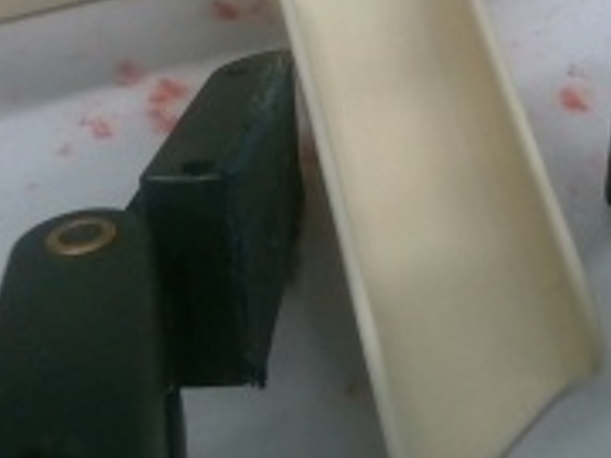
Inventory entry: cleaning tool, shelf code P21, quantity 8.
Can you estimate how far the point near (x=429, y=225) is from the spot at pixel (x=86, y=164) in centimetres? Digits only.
5.2
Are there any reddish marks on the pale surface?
Yes, there are several reddish marks on it.
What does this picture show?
A long cream-coloured piece with raised edges lies across a pale surface with reddish marks, next to dark gripper-like parts on the left.
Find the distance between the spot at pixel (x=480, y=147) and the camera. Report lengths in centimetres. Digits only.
10.8
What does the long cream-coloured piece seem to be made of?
Probably plastic
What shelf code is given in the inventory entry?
P21
